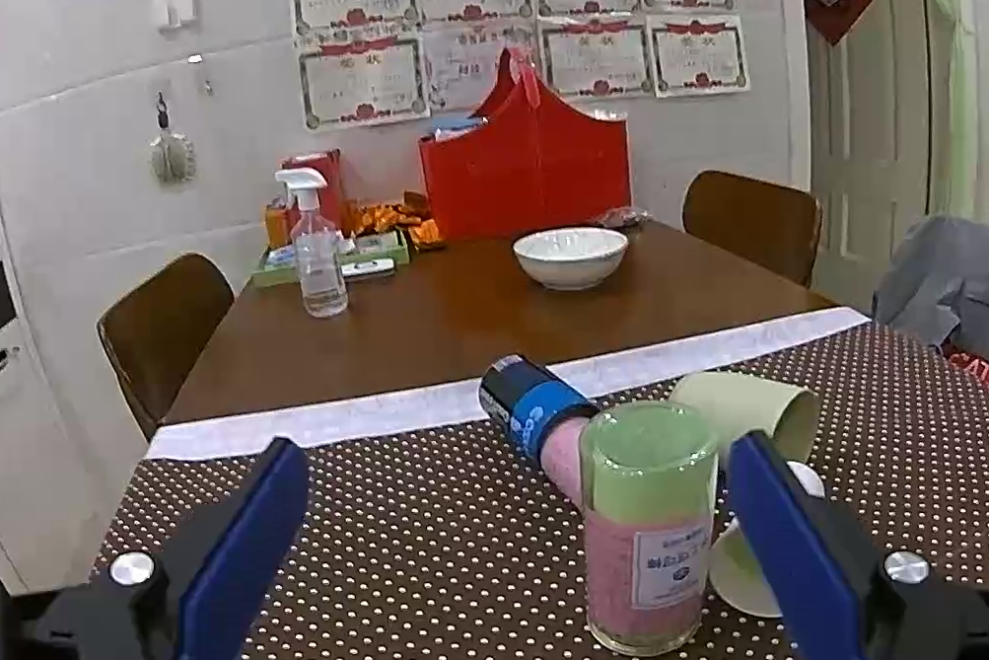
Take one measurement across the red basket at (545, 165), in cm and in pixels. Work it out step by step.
Real span ≈ 41.2 cm
Edges: (421, 160), (623, 120)
Apparent span = √((623 - 421)² + (160 - 120)²) = 206 px
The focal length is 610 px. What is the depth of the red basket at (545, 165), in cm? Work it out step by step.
Distance = focal length · real span / apparent span = 610 · 41.2 / 206 = 122.0 cm
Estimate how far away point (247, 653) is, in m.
0.295
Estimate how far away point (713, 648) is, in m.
0.284
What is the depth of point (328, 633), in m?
0.317
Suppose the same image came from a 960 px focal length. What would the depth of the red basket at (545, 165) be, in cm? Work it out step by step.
Distance = focal length · real span / apparent span = 960 · 41.2 / 206 = 192.0 cm
